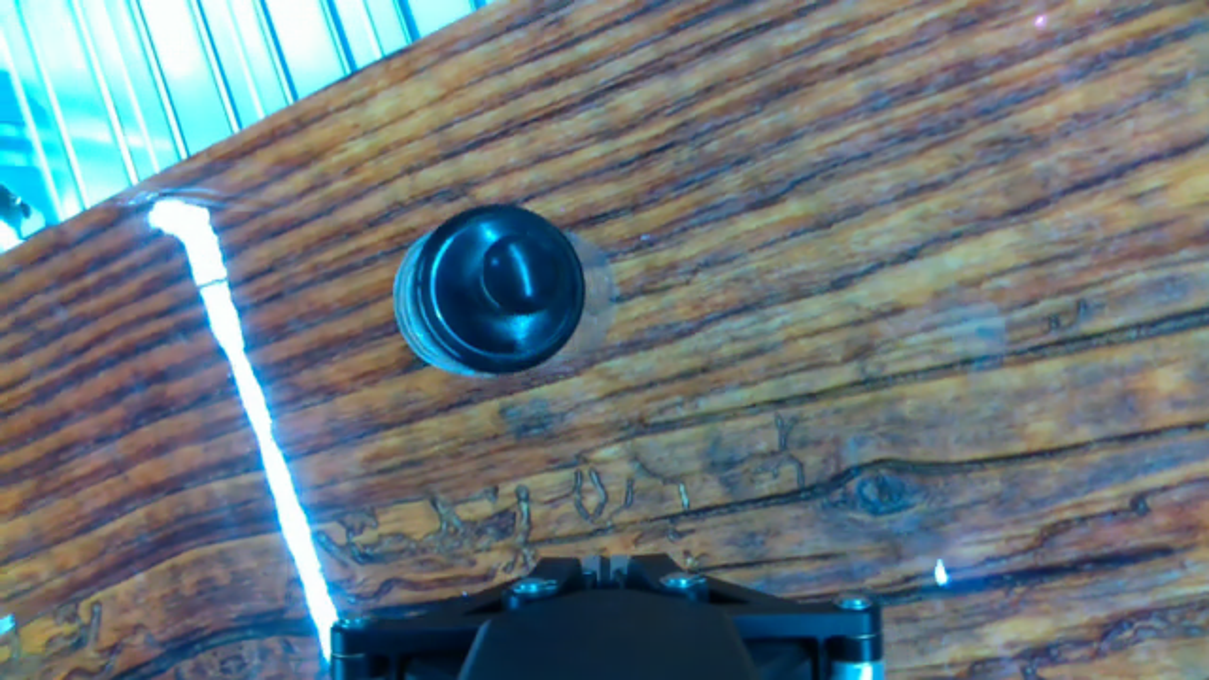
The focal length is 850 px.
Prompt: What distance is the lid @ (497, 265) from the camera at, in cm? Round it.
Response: About 28 cm

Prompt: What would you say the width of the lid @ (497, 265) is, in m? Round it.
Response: About 0.06 m

